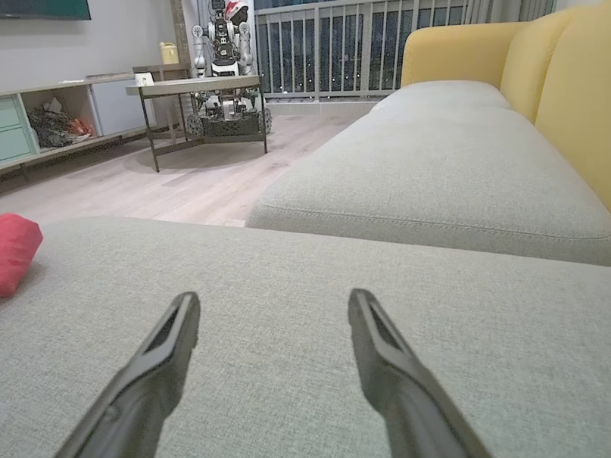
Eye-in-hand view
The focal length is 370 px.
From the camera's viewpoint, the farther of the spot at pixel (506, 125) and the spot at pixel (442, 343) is the spot at pixel (506, 125).
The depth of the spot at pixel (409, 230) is five hundred thirty-one millimetres.
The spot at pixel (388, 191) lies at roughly five hundred seventy-seven millimetres from the camera.
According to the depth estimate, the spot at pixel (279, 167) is one thousand nine hundred fifty millimetres from the camera.
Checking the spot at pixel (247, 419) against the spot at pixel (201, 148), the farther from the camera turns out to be the spot at pixel (201, 148).
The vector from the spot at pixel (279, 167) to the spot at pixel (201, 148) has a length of seven hundred seventy-seven millimetres.
